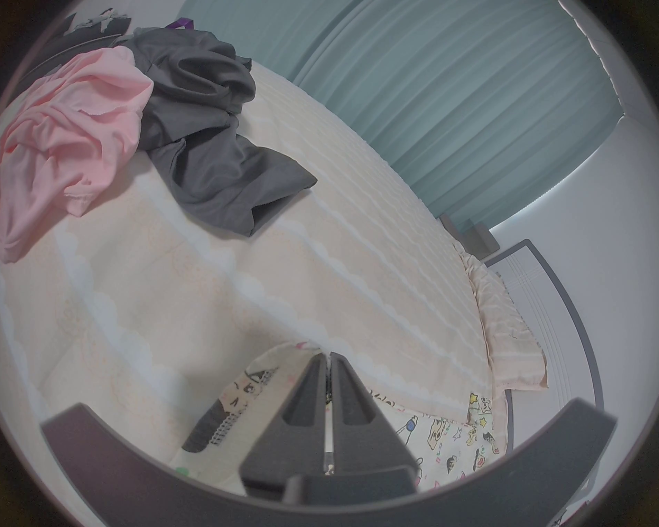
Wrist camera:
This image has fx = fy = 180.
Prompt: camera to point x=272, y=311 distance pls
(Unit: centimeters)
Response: 11.9 centimeters

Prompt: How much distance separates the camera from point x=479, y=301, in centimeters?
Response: 57.5 centimeters

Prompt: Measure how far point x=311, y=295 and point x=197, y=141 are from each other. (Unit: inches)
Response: 6.9 inches

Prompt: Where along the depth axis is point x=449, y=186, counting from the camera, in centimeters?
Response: 106.0 centimeters

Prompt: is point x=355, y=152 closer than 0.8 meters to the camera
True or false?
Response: true

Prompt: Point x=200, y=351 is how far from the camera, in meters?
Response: 0.079 meters

